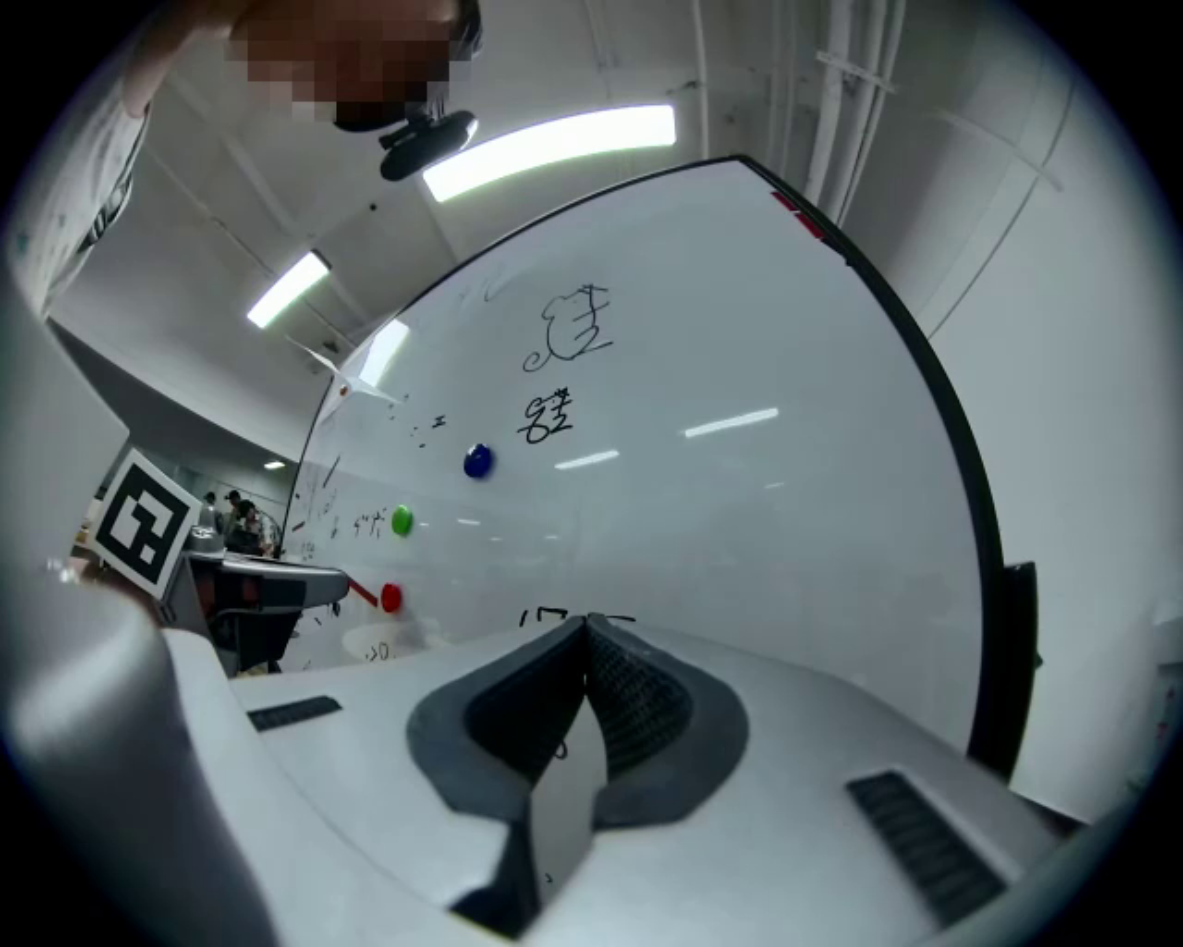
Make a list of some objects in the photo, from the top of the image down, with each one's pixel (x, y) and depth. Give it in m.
whiteboard: [662, 400]; 0.178 m
blue round magnet: [477, 459]; 0.222 m
green round magnet: [402, 518]; 0.246 m
red round magnet: [390, 596]; 0.223 m

